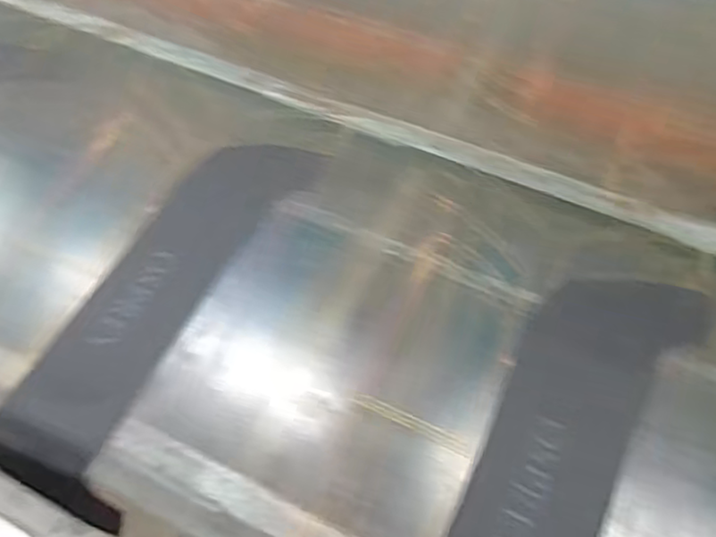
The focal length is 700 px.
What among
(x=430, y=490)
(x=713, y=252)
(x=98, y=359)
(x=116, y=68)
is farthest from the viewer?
(x=116, y=68)

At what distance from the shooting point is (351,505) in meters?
0.755

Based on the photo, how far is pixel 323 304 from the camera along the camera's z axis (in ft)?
2.882

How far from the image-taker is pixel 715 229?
915 mm

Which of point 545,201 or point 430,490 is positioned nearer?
point 430,490

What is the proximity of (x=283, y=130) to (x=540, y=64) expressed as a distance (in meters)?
0.421

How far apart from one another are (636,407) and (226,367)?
46.0cm

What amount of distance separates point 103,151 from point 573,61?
738 mm

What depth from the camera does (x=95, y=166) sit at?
0.986 m

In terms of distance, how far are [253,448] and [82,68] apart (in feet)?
2.094

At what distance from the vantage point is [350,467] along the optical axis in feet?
2.541

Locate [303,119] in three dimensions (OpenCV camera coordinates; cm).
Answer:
(-8.0, -22.0, 101.0)

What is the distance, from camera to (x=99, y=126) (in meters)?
1.005

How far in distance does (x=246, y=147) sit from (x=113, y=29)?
39.9 centimetres

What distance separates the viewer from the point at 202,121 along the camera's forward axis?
1.002 m

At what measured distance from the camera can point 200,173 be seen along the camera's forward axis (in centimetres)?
93.2

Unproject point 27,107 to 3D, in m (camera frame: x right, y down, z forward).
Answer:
(-0.494, -0.240, 1.010)

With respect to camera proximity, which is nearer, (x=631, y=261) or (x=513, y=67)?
(x=631, y=261)

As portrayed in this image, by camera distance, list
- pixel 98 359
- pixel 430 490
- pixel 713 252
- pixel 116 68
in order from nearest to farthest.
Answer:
1. pixel 430 490
2. pixel 98 359
3. pixel 713 252
4. pixel 116 68

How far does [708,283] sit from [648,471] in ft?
0.795

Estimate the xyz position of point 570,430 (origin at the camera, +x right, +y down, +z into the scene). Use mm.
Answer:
(224, 168, 760)

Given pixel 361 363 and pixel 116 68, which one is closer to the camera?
pixel 361 363

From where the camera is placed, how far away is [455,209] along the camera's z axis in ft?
3.038
